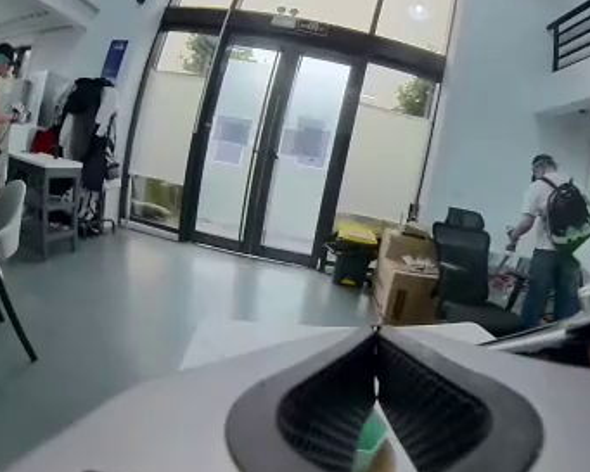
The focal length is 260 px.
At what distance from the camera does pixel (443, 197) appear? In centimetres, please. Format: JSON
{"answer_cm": 235}
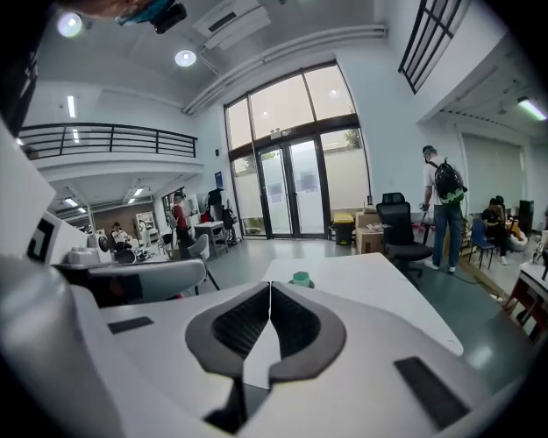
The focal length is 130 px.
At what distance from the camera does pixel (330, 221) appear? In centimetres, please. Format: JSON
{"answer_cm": 289}
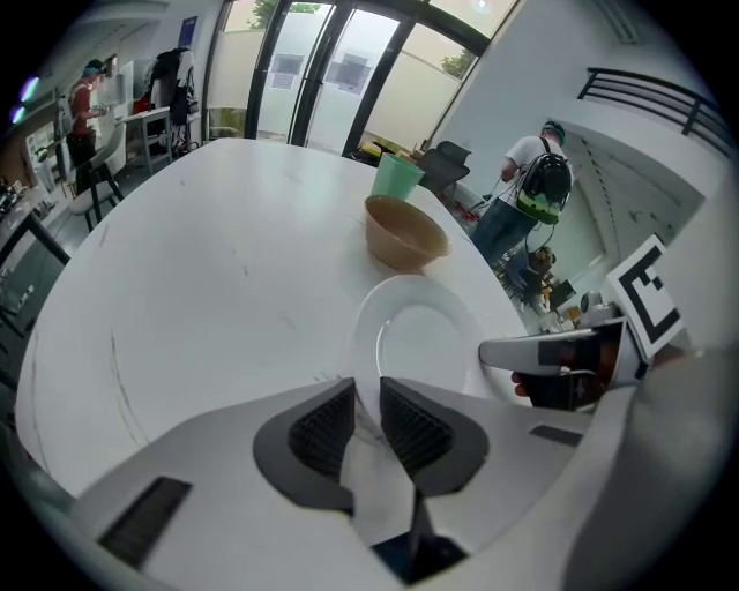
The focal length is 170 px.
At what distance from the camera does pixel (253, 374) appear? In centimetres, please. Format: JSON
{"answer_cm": 10}
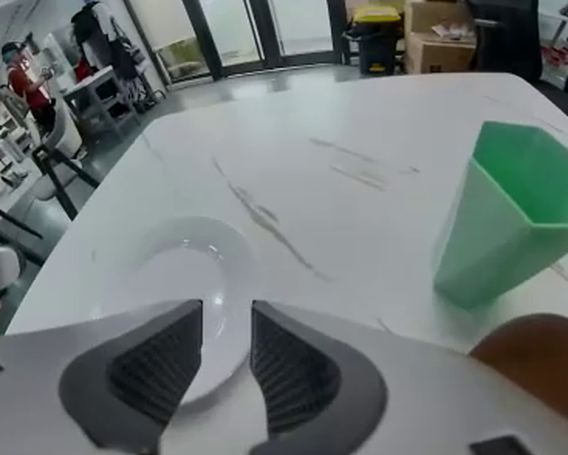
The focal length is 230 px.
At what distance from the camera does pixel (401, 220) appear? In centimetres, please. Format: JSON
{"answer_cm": 18}
